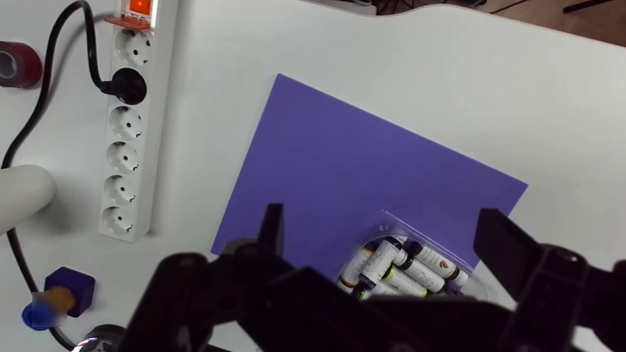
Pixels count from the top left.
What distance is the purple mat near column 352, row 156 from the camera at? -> About 43.6 centimeters.
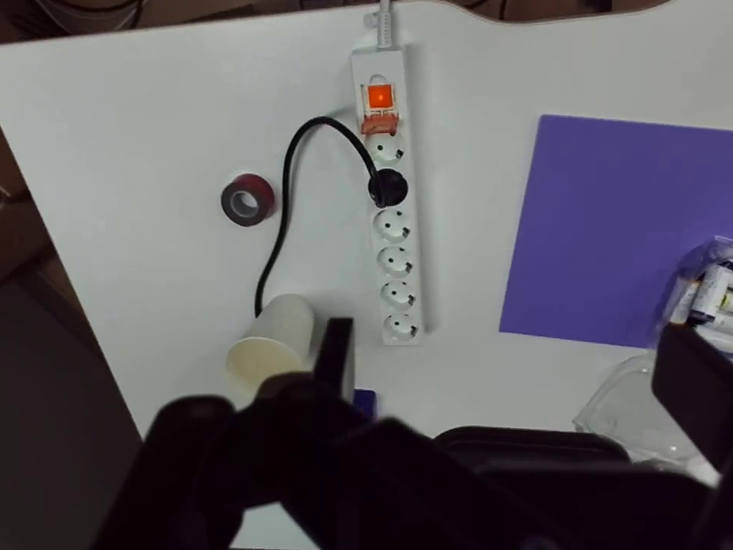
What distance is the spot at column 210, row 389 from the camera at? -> About 79.0 centimeters.
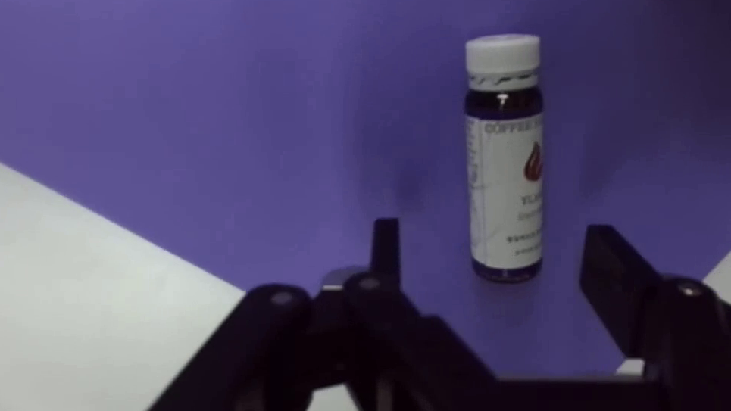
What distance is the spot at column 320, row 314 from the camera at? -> About 12.1 centimeters.
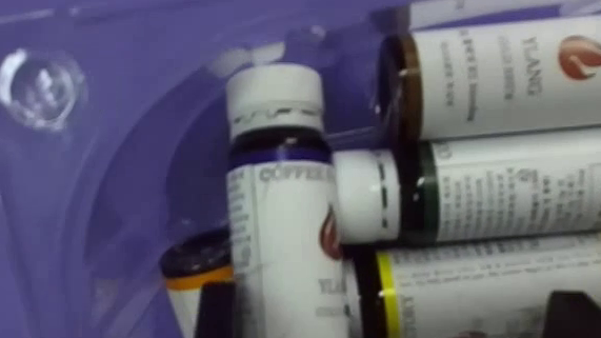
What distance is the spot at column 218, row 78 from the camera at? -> About 18.7 centimeters.
